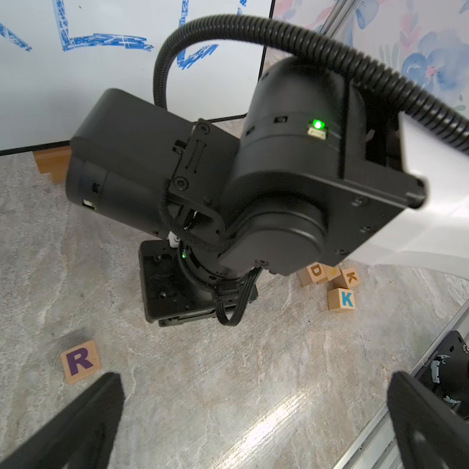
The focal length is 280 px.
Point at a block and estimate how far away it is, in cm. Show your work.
Position in the image: (78, 359)
Edges: (74, 346), (86, 376)
Size in the image = sqrt((86 - 74)**2 + (376 - 346)**2) = 32 px
True size ~ 3.0 cm
Distance = focal length * true size / size in the image = 280 * 3.0 / 32 = 26.2 cm
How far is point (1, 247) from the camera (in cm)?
30.5
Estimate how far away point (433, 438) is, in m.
0.07
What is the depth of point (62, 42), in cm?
26.5
